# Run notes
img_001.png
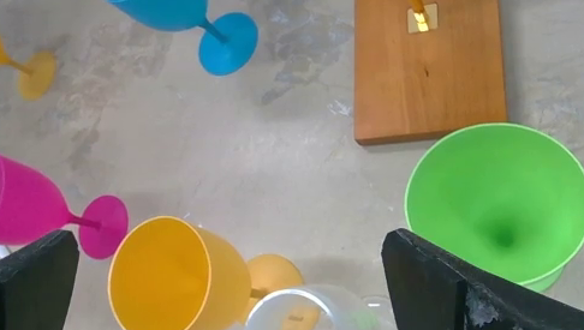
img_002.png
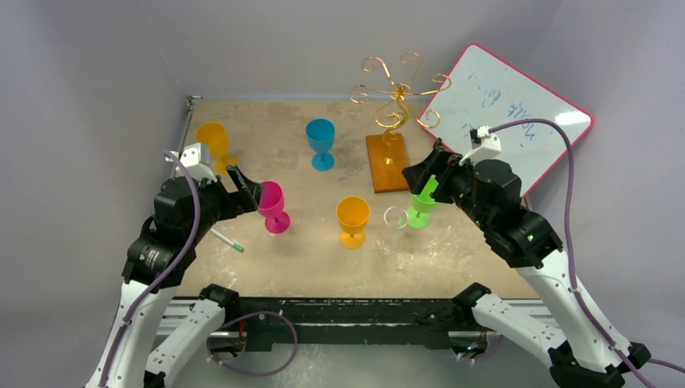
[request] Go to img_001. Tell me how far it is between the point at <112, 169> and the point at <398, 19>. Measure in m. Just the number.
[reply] 0.352
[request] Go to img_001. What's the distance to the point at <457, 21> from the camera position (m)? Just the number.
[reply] 0.457
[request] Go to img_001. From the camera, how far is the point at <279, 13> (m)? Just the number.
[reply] 0.561
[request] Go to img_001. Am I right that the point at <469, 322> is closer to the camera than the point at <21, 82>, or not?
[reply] yes
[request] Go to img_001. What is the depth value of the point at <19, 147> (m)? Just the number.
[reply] 0.676
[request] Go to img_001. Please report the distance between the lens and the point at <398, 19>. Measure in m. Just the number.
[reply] 0.480
